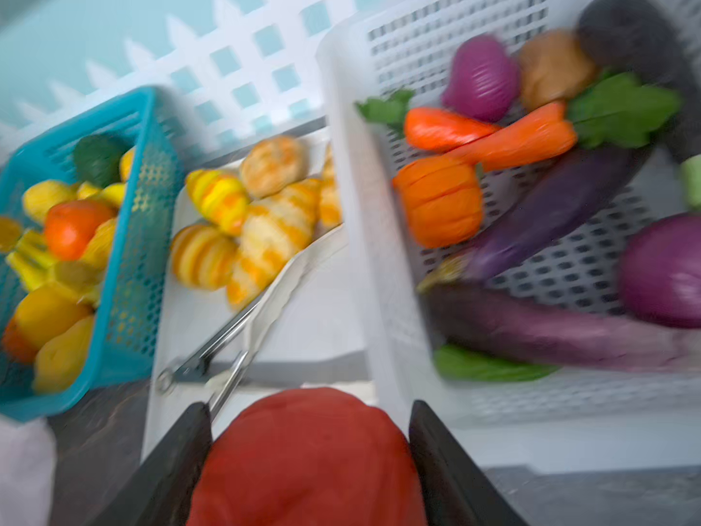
The depth of the red tomato at (306, 471) is 70 millimetres.
The distance between the lens and the spot at pixel (262, 2) is 329 millimetres.
Out of the spot at pixel (281, 16) and the spot at pixel (676, 304), the one further from the camera is the spot at pixel (281, 16).
Between the spot at pixel (536, 114) and the spot at pixel (79, 220), the one closer to the camera is the spot at pixel (536, 114).
The z-distance from the camera to the spot at pixel (220, 310) is 339 millimetres.
